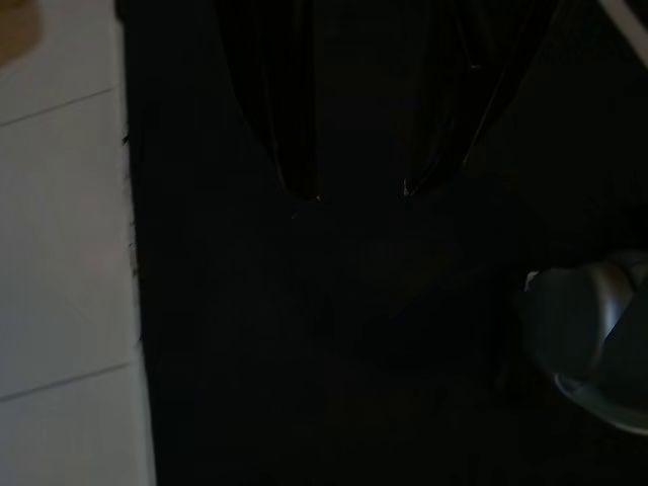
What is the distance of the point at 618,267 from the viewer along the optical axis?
0.26m

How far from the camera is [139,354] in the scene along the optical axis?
2.021ft

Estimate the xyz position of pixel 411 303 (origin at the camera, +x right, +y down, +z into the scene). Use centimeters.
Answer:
(11.7, 7.2, 53.6)

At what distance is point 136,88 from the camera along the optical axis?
0.80m

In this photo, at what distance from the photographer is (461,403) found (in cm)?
48.8

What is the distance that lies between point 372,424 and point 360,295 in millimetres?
166

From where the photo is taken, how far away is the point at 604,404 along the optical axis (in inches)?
9.52

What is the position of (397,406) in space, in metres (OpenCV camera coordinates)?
(0.092, 0.197, 0.502)

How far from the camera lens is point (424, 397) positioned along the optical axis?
0.50 meters

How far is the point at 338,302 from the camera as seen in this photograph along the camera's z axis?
0.56 meters

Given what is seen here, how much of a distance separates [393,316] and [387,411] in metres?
0.12

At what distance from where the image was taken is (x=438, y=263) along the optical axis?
543 millimetres

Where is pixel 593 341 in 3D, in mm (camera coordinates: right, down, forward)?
(168, 58, 248)

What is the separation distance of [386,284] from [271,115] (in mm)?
491

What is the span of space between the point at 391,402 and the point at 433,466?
0.09 m

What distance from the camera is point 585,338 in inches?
10.03

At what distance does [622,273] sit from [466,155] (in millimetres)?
237
